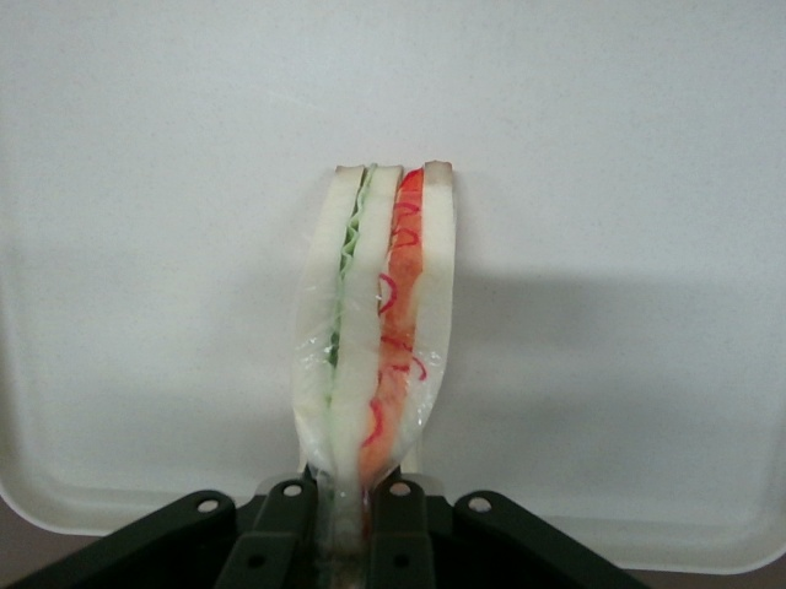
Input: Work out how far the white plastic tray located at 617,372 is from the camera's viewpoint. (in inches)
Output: About 8.4 in.
